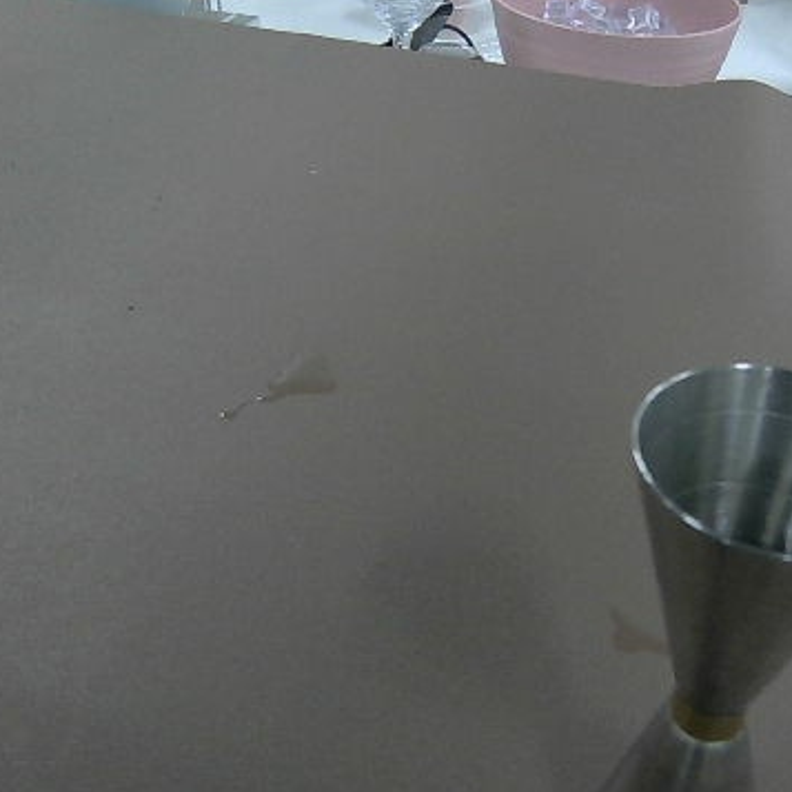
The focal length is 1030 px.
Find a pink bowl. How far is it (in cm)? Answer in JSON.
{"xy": [668, 54], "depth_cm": 73.1}
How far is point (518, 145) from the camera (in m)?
0.538
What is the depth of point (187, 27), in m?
0.649
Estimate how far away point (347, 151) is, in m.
0.517
